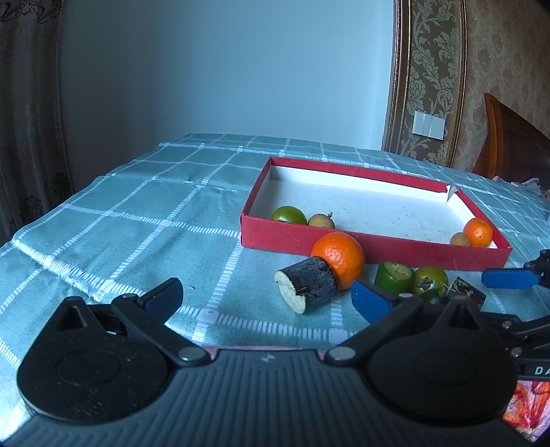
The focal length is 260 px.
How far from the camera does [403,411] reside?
37 millimetres

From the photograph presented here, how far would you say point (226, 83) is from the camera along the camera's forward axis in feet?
2.519

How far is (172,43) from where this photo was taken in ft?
2.211

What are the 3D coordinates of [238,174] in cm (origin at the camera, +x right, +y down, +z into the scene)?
(-4.6, -7.1, 40.5)

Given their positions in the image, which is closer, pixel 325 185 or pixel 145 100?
pixel 325 185

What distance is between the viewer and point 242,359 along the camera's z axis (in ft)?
0.191

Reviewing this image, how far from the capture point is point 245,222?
0.222 m

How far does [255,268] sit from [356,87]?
0.858 meters

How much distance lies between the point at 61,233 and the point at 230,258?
8.27 inches

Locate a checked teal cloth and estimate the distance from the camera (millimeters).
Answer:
(138, 224), 261 millimeters

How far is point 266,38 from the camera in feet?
2.310

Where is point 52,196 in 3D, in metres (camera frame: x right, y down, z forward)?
(-0.852, -0.088, 0.751)

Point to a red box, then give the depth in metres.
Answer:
(375,248), 0.212 metres

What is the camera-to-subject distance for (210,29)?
670mm

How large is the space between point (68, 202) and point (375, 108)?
0.973 meters

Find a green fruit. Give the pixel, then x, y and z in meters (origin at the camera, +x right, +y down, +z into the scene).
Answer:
(289, 215), at (0.020, -0.003, 0.235)

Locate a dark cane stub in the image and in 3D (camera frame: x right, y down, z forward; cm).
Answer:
[306,285], at (2.5, 4.3, 15.9)

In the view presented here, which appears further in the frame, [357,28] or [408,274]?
[357,28]

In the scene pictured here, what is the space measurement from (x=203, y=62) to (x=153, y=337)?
88.0 centimetres

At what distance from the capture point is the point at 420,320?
83mm

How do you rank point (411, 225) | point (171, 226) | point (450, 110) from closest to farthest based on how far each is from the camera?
1. point (171, 226)
2. point (411, 225)
3. point (450, 110)
